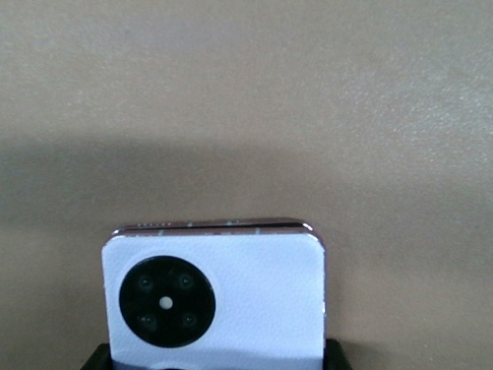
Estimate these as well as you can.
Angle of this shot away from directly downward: 7 deg
